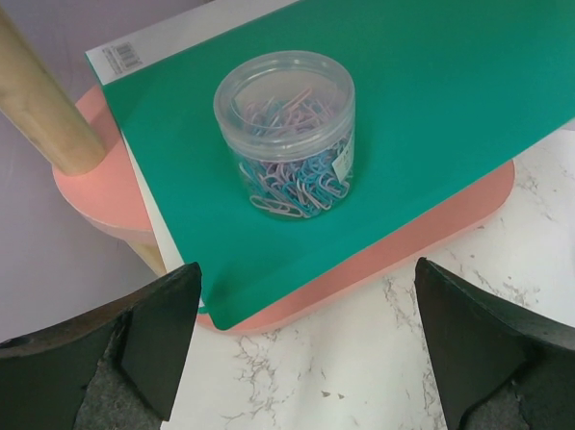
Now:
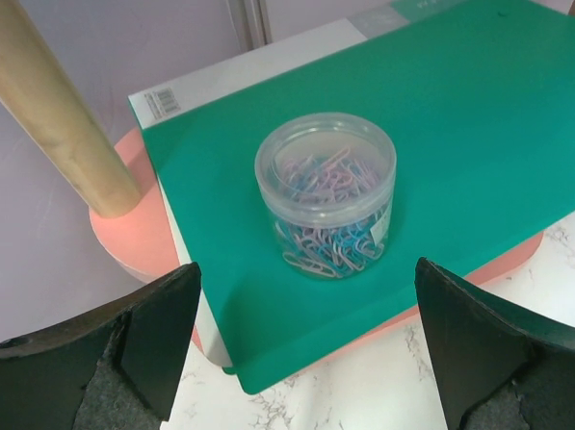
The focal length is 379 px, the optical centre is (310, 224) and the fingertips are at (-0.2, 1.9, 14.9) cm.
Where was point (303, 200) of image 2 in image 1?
[263, 135]
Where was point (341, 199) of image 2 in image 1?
[302, 131]
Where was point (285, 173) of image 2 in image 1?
[247, 113]
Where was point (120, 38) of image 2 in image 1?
out of view
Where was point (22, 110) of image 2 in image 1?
out of view
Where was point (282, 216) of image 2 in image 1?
[244, 154]
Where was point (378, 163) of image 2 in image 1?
[337, 97]
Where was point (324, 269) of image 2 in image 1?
[291, 210]
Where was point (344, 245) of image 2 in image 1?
[307, 182]
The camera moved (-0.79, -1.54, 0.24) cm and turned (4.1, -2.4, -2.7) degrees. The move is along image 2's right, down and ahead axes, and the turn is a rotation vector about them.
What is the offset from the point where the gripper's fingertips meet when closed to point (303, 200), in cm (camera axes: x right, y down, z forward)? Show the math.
Match in image 1: (263, 135)
Lens distortion: small
Without the rotation = (263, 135) rotated by (-4.1, 2.4, 2.7) degrees = (283, 162)
Disparity in y = 162 - 200 = -38 px
Pixels from centre = 162 - 224 = -62 px
Depth = (focal length × move down - pixels from centre × move ahead) / disparity = (379 × (-1.54) - (-62) × 0.24) / (-38) = (-583.66 - (-14.88)) / (-38) = -568.78 / (-38) = 15.0 cm
Right of the camera = (x - centre x) × depth / focal length = (303 - 310) × 15.0 / 379 = -0.3 cm
Down from the camera = (y - centre y) × depth / focal length = (200 - 224) × 15.0 / 379 = -0.9 cm
From the fingertips = (right, down, depth) - fingertips = (-0.3, -0.9, 15.0) - (-0.2, 1.9, 14.9) = (-0.1, -2.8, 0.1) cm
Between the fingers? no
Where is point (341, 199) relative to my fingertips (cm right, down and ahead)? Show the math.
Match in image 1: (302, 131)
Lens distortion: small
Without the rotation = (302, 131) rotated by (-4.1, 2.4, 2.7) degrees = (322, 159)
Disparity in y = 159 - 199 = -40 px
Pixels from centre = 159 - 224 = -65 px
Depth = (focal length × move down - pixels from centre × move ahead) / disparity = (379 × (-1.54) - (-65) × 0.24) / (-40) = (-583.66 - (-15.6)) / (-40) = -568.06 / (-40) = 14.2 cm
Right of the camera = (x - centre x) × depth / focal length = (341 - 310) × 14.2 / 379 = 1.2 cm
Down from the camera = (y - centre y) × depth / focal length = (199 - 224) × 14.2 / 379 = -0.9 cm
From the fingertips = (right, down, depth) - fingertips = (1.2, -0.9, 14.2) - (-0.2, 1.9, 14.9) = (1.4, -2.8, -0.7) cm
Between the fingers? no
